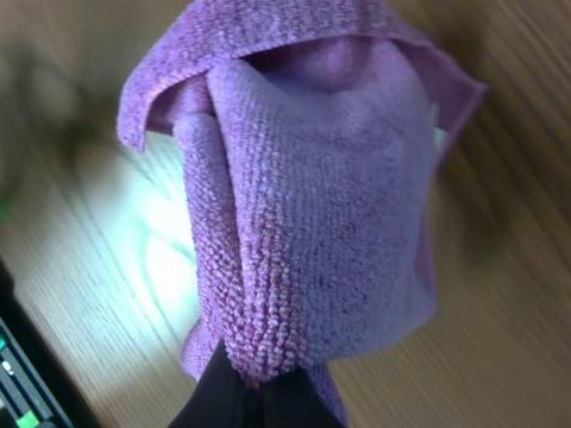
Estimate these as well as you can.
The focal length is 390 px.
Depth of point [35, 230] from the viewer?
345 millimetres
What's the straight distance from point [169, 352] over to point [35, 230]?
174 millimetres
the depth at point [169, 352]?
330 millimetres
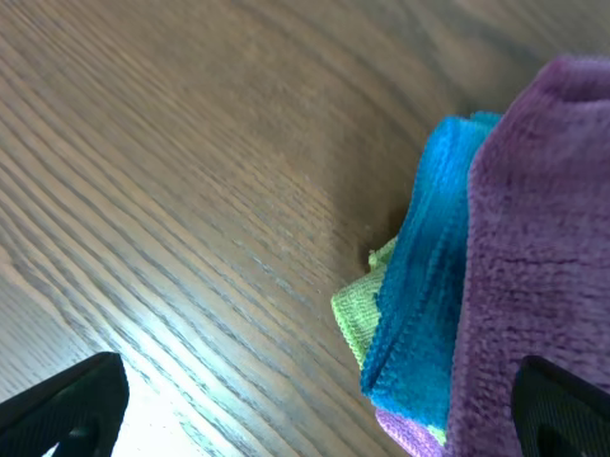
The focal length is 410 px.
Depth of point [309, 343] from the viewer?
218 millimetres
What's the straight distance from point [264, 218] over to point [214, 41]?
104 millimetres
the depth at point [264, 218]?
223 millimetres
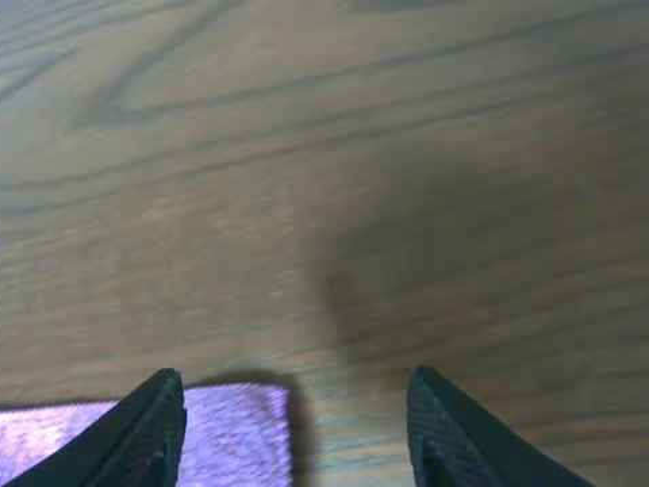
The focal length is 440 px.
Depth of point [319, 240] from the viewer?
157 millimetres
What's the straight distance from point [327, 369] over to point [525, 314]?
63 millimetres
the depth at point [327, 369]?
145 millimetres
